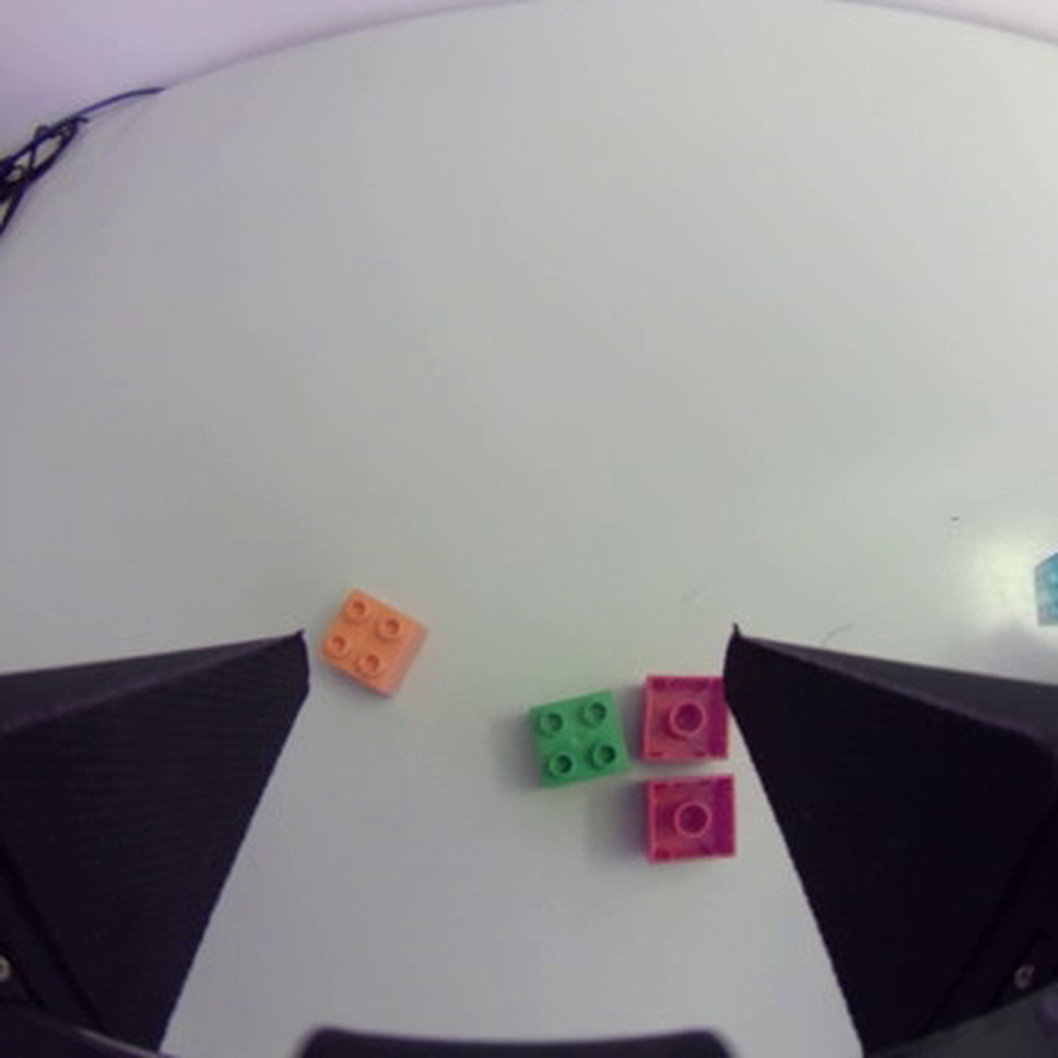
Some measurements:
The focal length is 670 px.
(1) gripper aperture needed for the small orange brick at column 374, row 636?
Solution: I'd put it at 3.5 centimeters.
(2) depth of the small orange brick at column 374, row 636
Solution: Around 25.2 centimeters.
